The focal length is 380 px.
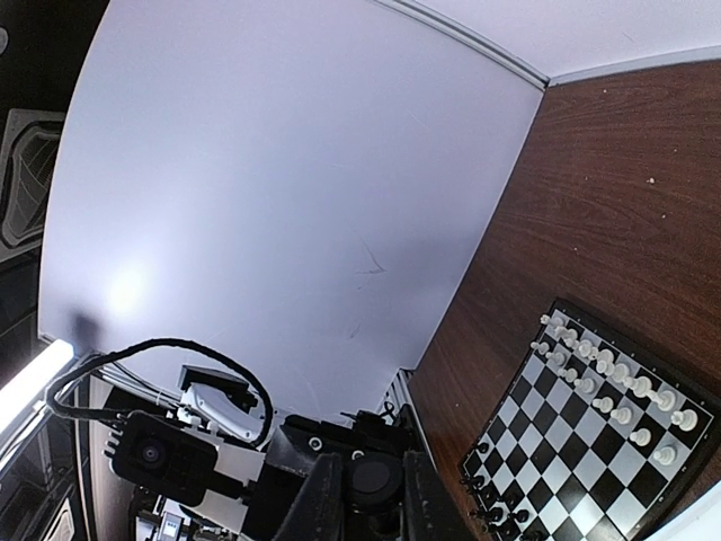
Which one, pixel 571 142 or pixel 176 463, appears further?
pixel 571 142

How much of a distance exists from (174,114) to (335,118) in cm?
32.5

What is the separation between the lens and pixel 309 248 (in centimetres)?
75.8

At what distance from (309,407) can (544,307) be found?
0.604m

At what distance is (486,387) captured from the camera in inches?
21.48

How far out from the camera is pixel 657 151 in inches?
13.86

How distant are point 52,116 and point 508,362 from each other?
2.720m

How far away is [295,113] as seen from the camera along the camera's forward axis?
2.232 feet

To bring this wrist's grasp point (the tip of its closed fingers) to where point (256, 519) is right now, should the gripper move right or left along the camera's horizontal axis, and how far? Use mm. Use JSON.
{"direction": "left", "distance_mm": 54}

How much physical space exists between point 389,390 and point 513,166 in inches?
22.88

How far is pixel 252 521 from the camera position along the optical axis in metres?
0.149

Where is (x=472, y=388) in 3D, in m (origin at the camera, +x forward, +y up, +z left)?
(0.577, -0.193, -0.170)

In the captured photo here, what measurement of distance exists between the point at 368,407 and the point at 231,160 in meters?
0.635

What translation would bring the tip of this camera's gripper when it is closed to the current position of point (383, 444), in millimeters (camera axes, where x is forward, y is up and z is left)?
(105, -44, -8)

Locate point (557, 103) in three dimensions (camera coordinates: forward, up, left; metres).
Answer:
(0.607, 0.307, -0.355)

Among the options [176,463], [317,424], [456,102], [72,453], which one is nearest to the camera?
[176,463]

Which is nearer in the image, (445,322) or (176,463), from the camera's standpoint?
(176,463)

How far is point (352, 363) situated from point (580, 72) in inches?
29.91

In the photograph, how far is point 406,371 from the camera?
0.859 meters

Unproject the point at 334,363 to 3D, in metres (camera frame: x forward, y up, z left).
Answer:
(0.837, -0.214, 0.072)

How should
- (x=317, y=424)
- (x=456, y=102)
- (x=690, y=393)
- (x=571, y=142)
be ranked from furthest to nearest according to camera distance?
(x=456, y=102) > (x=571, y=142) > (x=690, y=393) > (x=317, y=424)

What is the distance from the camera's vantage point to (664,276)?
30.8 centimetres

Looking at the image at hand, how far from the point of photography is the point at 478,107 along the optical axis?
71.2cm

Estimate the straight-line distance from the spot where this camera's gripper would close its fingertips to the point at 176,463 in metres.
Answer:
0.118

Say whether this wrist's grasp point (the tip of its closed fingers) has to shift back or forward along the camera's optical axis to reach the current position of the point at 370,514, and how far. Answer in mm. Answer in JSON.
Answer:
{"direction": "back", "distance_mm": 17}

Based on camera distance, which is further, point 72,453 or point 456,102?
point 72,453

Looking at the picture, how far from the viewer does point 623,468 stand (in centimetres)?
25.7
